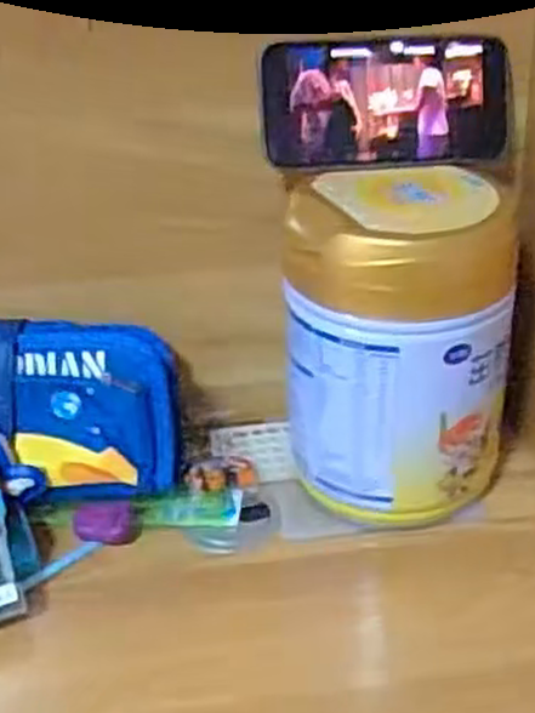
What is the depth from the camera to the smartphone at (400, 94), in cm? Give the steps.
Opposite edges: (260, 107), (511, 96)
Actual size across the view ≈ 14.5 cm
Size in pixels = sqrt((511 - 260)^2 + (107 - 96)^2) = 251 px
Focal length ≈ 960 px
Depth = focal length * actual size / size in pixels = 960 * 14.5 / 251 = 55.5 cm
